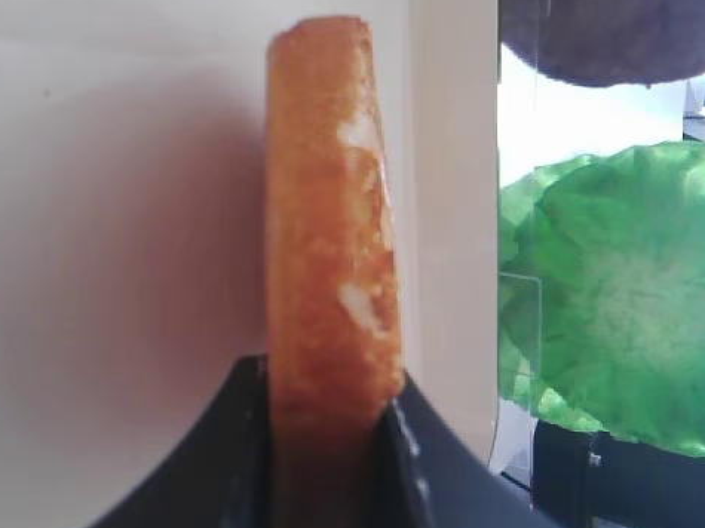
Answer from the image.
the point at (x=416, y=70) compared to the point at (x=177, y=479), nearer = point at (x=177, y=479)
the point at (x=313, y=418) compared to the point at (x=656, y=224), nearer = point at (x=313, y=418)
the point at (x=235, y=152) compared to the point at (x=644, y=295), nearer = point at (x=235, y=152)
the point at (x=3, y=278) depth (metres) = 0.117
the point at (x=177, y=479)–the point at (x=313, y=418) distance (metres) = 0.020
